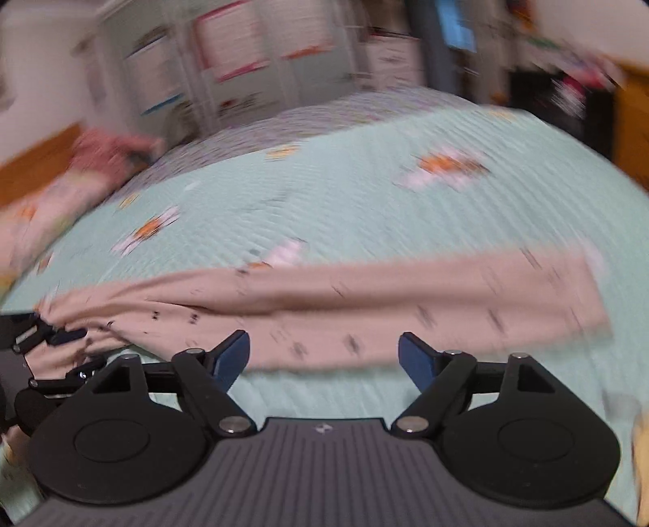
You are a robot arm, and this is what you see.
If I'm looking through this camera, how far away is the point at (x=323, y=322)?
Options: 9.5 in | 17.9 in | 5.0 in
9.5 in
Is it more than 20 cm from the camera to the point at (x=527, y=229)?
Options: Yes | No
Yes
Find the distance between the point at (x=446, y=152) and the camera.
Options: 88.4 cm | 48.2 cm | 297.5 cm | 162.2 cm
48.2 cm
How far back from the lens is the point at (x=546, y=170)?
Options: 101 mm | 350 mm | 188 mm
350 mm
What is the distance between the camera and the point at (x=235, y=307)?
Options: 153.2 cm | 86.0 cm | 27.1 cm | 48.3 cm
27.1 cm
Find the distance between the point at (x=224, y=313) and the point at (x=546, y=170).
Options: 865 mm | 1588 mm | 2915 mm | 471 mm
471 mm
